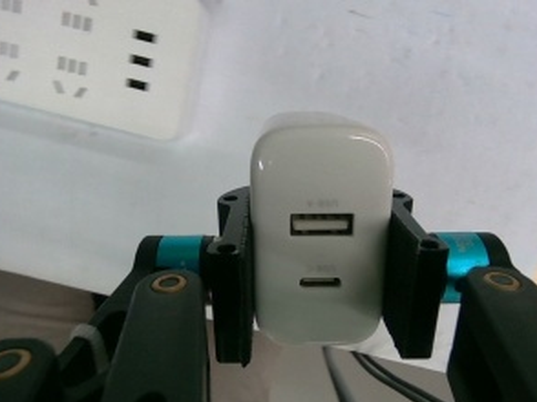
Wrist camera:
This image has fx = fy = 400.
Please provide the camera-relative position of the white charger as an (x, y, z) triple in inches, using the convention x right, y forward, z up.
(0.5, 3.5, 0.5)
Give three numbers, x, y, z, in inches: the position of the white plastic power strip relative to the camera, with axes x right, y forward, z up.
(-4.3, 9.3, 3.8)
